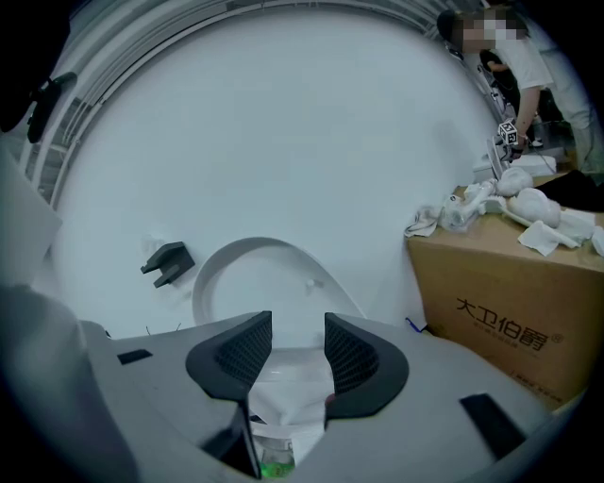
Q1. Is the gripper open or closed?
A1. The gripper is open, with a gap between its two black fingers.

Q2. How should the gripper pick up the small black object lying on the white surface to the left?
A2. Line the fingers up on opposite sides of its blocky body, then close gently and lift it straight up.

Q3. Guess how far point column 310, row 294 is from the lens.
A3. 0.299 meters, roughly.

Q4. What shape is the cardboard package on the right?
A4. It is a rectangular box with flat sides.

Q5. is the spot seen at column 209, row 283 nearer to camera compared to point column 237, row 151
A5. Yes

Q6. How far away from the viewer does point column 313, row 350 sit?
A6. Depth: 0.291 meters.

